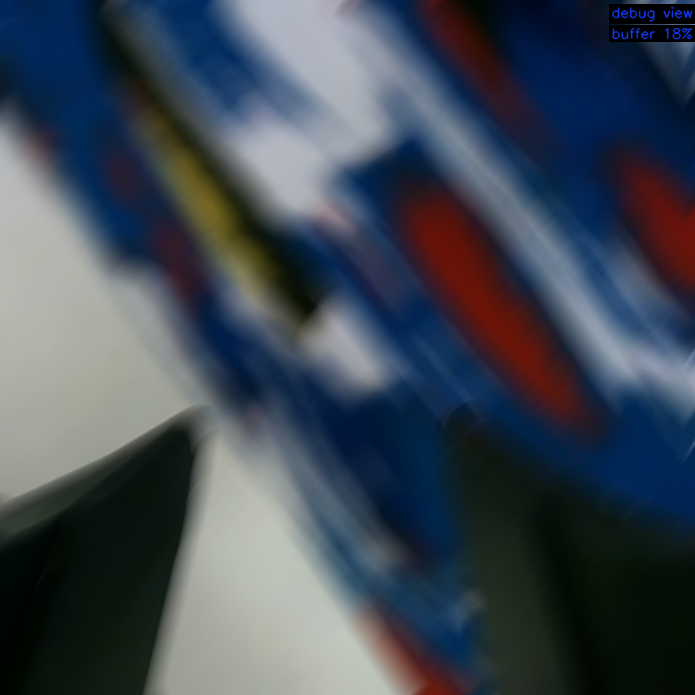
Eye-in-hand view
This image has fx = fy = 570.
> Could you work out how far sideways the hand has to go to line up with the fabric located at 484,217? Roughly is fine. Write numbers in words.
Right six centimetres.
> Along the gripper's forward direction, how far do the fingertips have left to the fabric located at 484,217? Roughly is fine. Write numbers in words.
Nine centimetres.
